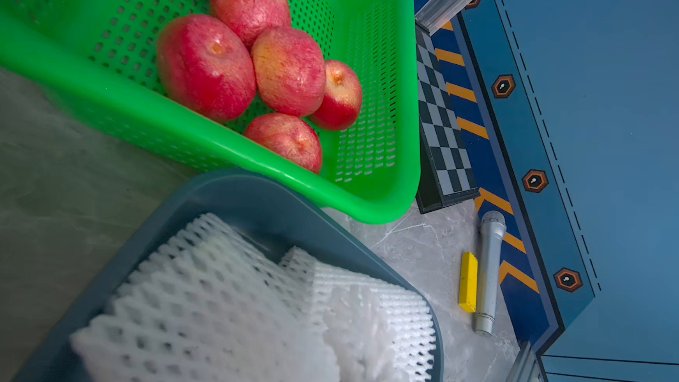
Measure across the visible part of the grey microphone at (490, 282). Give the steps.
Physical span ~ 22.6 cm
Opposite edges: (487, 336), (495, 211)
Span in the image = sqrt((495 - 487)**2 + (336 - 211)**2) = 125 px
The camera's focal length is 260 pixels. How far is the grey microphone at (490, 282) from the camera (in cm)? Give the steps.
Distance from the camera = focal length * physical span / span in the image = 260 * 22.6 / 125 = 47.0 cm
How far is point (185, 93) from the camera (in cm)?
17.3
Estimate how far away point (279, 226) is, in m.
0.199
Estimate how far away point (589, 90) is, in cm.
46.4
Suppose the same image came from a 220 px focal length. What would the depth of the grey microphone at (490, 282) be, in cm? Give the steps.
Distance from the camera = focal length * physical span / span in the image = 220 * 22.6 / 125 = 39.8 cm
